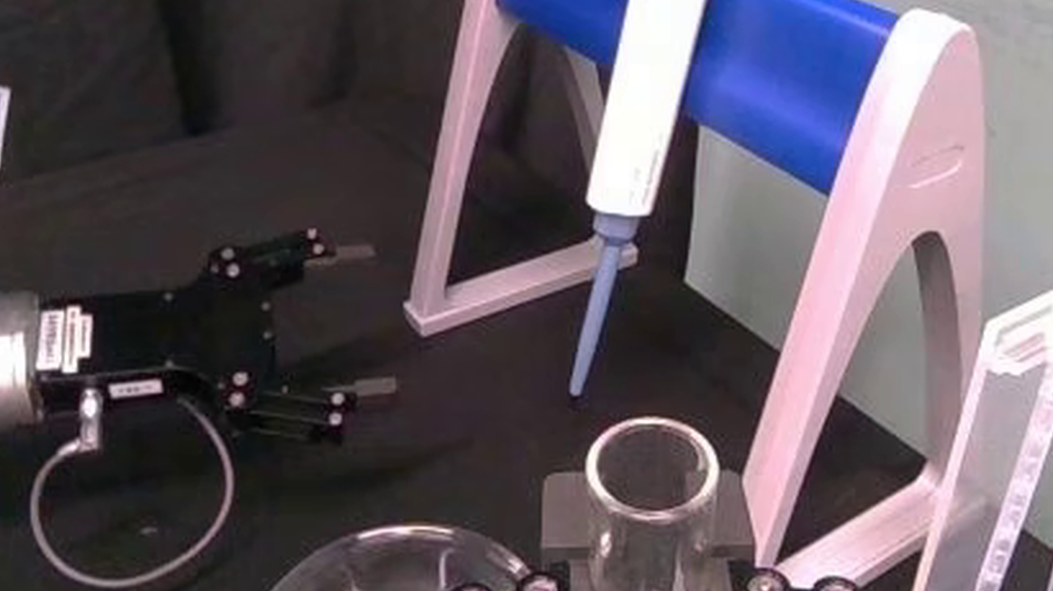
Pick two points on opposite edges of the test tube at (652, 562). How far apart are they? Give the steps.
Real size ≈ 1.6 cm
Opposite edges: (591, 562), (707, 562)
Size in pixels = 707 - 591 = 116 px
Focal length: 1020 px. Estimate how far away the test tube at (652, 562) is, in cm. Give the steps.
Depth = focal length · real size / size in pixels = 1020 · 1.6 / 116 = 14.1 cm
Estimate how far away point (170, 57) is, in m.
0.825
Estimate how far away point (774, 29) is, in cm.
39.3
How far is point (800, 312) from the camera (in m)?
0.380
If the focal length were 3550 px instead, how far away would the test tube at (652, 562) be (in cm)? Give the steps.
Depth = focal length · real size / size in pixels = 3550 · 1.6 / 116 = 49.0 cm
